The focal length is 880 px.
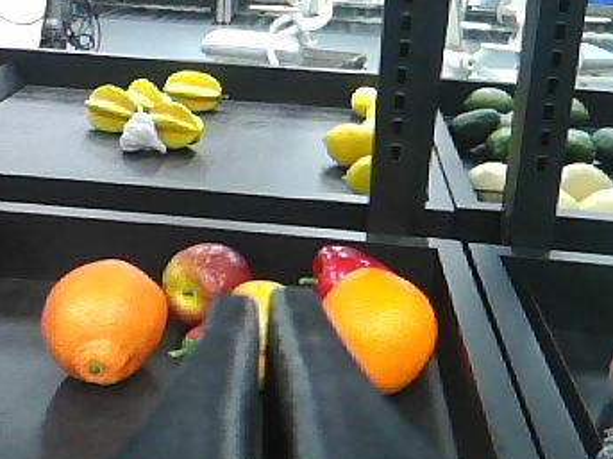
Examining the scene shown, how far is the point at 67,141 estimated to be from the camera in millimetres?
1307

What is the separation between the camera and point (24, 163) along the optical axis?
3.921ft

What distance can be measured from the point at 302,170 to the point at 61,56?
610mm

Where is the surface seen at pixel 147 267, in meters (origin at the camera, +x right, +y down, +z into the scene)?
(-0.152, 0.036, 0.849)

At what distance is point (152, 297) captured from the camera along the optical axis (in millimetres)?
695

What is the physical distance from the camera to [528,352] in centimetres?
65.7

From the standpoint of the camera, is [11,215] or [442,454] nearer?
[442,454]

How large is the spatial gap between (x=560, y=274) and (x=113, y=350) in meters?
0.410

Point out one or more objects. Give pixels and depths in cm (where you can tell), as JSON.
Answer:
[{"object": "red-and-yellow apple", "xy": [202, 275], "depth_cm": 75.6}, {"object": "lemon", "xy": [258, 300]}, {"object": "red pepper", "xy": [342, 265], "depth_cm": 78.4}]

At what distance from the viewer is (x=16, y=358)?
722 mm

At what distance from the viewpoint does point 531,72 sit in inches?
31.04

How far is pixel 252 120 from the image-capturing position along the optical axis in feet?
4.905

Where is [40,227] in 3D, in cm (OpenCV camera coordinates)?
(-25.4, -0.1, 84.0)

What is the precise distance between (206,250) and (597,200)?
0.465m

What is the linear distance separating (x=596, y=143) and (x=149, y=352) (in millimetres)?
891

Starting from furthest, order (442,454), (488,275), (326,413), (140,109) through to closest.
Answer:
(140,109)
(488,275)
(442,454)
(326,413)

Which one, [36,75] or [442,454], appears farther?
[36,75]

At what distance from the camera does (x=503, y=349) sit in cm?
66.7
